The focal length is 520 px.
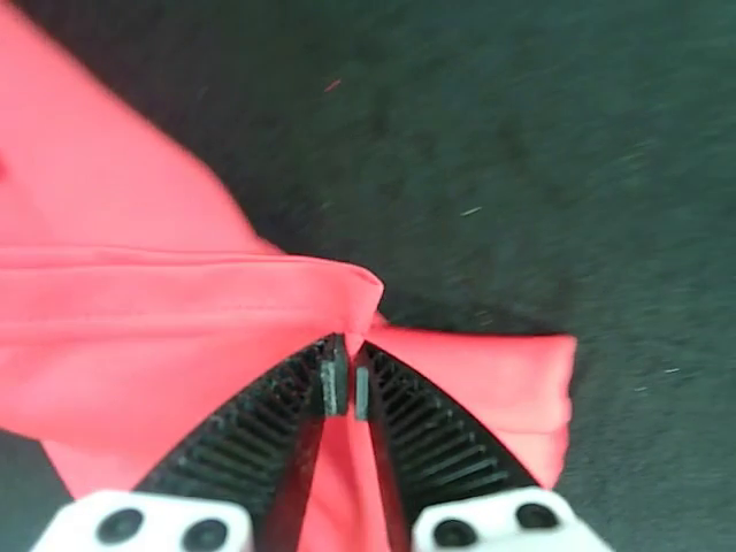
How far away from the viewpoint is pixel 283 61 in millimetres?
143

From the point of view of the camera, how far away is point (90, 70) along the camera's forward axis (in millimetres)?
148

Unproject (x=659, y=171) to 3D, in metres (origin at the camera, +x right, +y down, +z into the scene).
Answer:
(0.084, -0.027, 0.148)

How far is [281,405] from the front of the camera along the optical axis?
0.106 meters

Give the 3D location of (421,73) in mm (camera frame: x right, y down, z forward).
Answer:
(16, -53, 142)

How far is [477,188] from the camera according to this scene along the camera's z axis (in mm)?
153

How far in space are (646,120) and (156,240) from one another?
0.464ft

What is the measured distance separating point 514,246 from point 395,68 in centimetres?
6.3

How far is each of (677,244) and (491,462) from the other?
0.104m

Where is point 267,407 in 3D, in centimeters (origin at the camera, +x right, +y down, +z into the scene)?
(-1.9, 2.8, 10.6)

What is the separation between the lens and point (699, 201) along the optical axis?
0.150 metres

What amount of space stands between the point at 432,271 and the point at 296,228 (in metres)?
0.045

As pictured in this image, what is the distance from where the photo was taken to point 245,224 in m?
0.156

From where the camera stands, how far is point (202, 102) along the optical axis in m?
0.149

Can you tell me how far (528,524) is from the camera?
0.076 metres

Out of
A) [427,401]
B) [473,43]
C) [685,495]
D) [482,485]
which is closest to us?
[482,485]

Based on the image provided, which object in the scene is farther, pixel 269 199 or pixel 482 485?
pixel 269 199

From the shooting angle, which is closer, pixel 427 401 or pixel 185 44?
pixel 427 401

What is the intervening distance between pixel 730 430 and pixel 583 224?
0.311 feet

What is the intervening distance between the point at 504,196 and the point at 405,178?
1.16 inches

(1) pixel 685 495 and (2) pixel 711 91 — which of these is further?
(1) pixel 685 495

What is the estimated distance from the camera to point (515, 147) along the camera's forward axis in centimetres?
14.8

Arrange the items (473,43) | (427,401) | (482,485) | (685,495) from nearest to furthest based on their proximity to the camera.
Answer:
(482,485) → (427,401) → (473,43) → (685,495)
